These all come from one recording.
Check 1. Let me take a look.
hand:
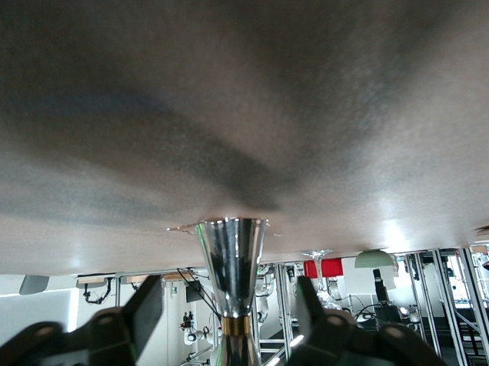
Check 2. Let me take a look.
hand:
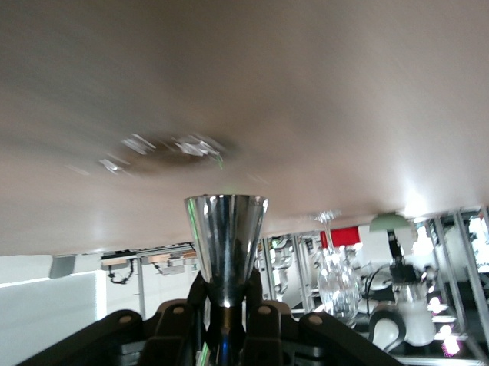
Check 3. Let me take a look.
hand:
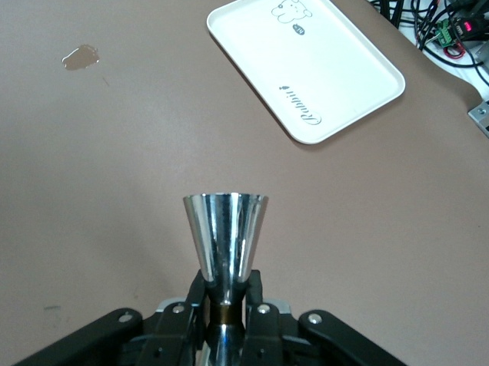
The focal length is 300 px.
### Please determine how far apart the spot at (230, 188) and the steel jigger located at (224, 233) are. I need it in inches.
11.4 in

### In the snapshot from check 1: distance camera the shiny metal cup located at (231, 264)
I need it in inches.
5.9 in

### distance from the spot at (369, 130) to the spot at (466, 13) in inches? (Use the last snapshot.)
12.3 in

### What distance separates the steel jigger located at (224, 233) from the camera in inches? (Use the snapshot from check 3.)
5.0 in

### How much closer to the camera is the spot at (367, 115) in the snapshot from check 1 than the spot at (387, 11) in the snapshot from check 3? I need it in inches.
19.2 in

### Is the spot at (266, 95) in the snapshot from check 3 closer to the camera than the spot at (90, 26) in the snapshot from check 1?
no

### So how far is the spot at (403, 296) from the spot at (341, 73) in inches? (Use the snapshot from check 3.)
13.7 in

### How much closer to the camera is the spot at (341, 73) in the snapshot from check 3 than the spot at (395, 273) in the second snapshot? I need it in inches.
16.5 in

